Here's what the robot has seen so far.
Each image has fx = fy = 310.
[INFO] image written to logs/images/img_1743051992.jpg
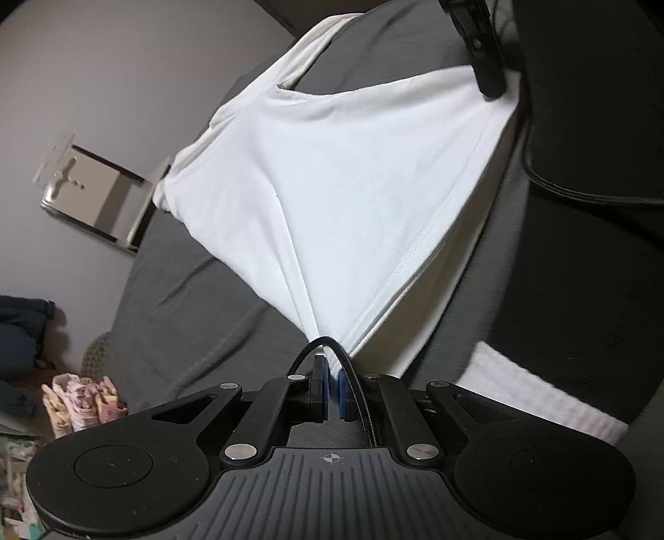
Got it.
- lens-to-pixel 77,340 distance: 126.6 centimeters.
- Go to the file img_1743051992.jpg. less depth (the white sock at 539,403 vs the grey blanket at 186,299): The white sock.
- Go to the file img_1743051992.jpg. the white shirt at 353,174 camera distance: 24.9 centimeters.
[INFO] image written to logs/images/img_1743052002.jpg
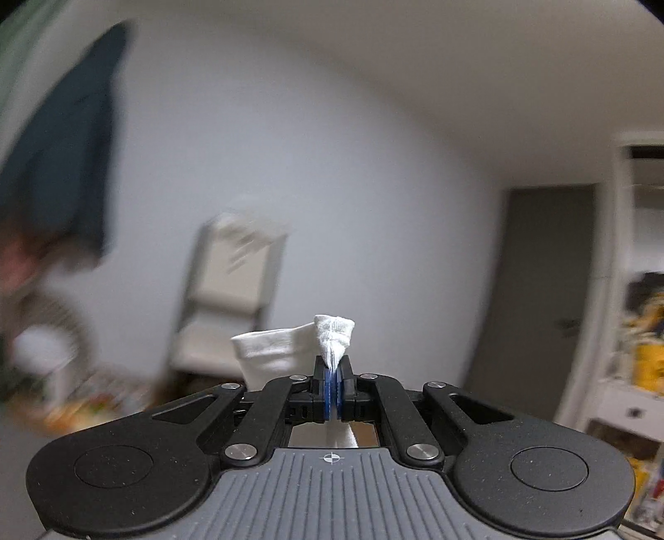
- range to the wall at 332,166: 156.5 centimeters.
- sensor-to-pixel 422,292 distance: 191.6 centimeters.
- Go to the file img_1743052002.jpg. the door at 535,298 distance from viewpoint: 182.8 centimeters.
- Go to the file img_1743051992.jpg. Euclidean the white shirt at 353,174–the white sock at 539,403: 21.6 centimeters.
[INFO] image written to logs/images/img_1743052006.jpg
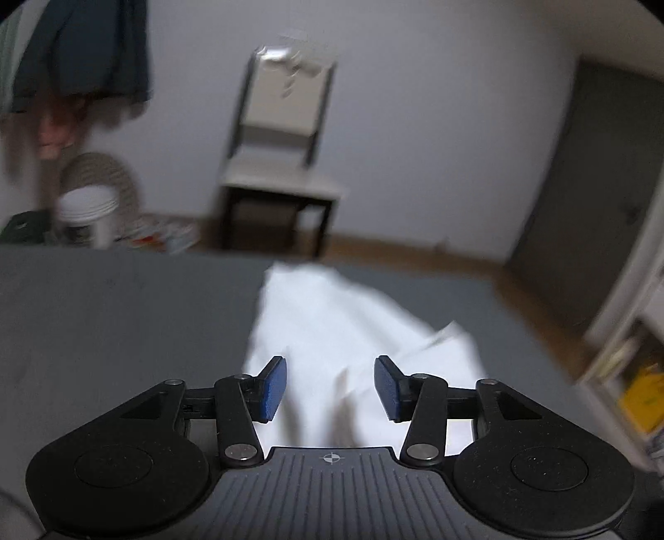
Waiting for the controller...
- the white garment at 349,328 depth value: 29.2 centimeters.
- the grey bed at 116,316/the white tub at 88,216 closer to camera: The grey bed.
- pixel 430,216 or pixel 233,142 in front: Pixel 233,142.
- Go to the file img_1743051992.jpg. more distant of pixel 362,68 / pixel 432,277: Pixel 362,68.
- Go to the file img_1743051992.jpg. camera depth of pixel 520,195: 16.3 centimeters.
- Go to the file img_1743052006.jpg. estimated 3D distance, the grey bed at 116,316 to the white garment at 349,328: 21.7 centimeters.
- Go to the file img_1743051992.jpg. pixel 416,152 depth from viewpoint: 21.5 centimeters.
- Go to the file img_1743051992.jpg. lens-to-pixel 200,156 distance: 48.1 centimeters.
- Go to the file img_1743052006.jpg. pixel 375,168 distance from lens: 150.3 centimeters.
